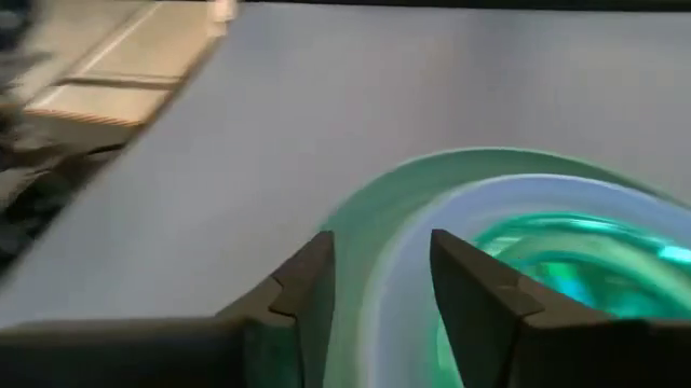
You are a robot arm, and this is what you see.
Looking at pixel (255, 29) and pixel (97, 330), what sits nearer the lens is pixel (97, 330).
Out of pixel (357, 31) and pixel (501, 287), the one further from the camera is pixel (357, 31).
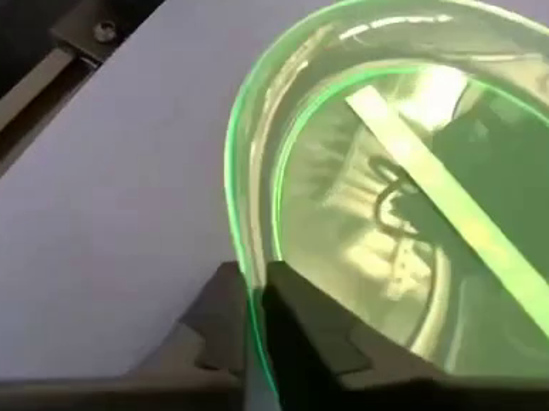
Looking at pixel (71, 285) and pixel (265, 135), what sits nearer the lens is pixel (71, 285).
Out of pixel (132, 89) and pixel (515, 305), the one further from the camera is pixel (515, 305).
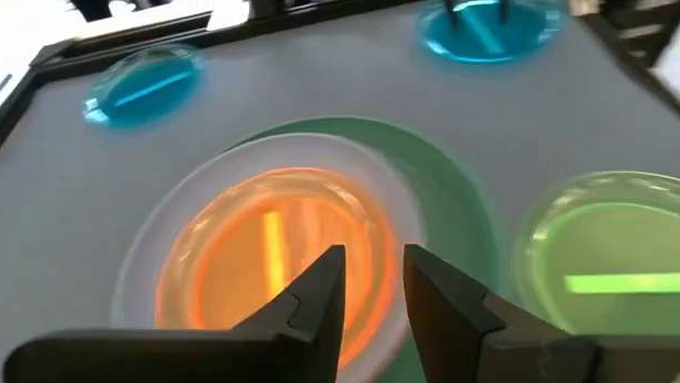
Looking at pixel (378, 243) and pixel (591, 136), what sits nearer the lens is pixel (378, 243).
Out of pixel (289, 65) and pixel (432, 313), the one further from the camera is pixel (289, 65).
